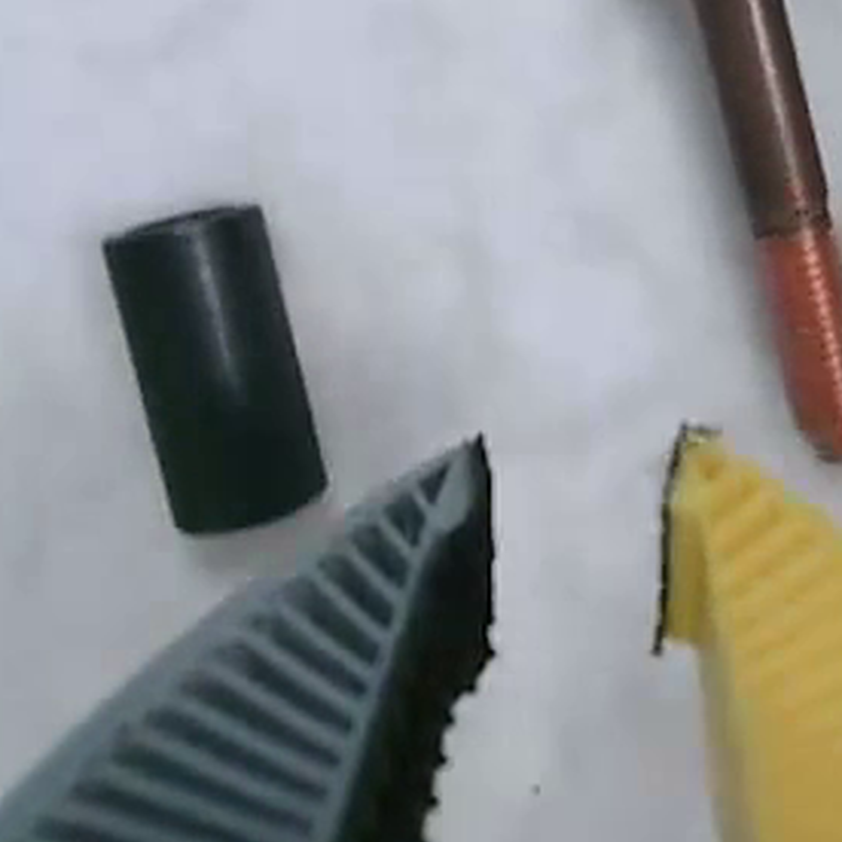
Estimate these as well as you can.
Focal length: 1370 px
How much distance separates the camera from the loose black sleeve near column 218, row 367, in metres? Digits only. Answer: 0.153
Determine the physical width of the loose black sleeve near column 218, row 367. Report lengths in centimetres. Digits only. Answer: 1.8
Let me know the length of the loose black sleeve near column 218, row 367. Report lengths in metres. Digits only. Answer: 0.036
